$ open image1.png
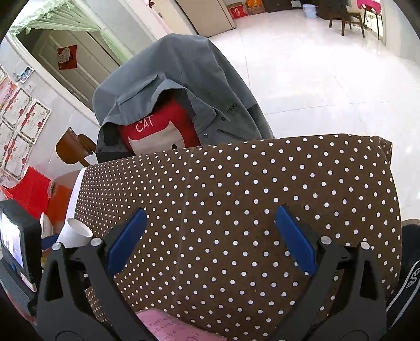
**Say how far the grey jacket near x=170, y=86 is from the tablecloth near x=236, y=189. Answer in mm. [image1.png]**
around 297 millimeters

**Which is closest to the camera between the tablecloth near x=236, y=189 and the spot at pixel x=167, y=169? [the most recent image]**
the tablecloth near x=236, y=189

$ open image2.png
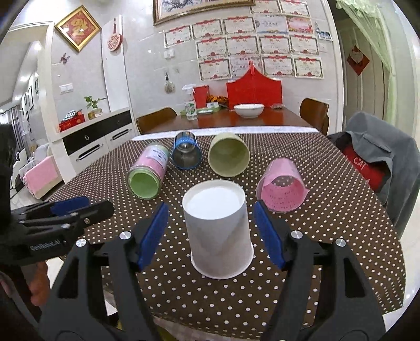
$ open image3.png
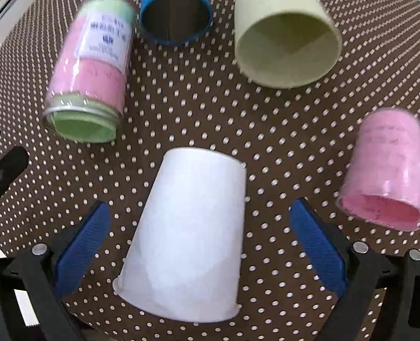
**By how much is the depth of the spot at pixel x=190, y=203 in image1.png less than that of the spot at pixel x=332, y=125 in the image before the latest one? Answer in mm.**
1020 millimeters

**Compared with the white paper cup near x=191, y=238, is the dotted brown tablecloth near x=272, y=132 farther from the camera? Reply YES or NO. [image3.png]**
YES

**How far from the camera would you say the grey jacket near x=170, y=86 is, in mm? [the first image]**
around 332 millimeters

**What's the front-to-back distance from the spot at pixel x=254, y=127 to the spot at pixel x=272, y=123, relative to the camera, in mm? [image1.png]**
around 474 millimeters

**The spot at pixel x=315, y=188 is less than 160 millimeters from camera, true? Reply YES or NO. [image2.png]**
NO

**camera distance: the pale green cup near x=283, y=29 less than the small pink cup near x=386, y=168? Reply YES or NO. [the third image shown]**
NO

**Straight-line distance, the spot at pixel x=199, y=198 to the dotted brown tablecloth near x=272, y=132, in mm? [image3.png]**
around 91 millimeters

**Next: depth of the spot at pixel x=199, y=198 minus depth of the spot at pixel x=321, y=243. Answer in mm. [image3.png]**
around 28 millimeters

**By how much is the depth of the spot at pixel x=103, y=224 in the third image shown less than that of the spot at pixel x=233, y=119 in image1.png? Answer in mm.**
336 millimeters

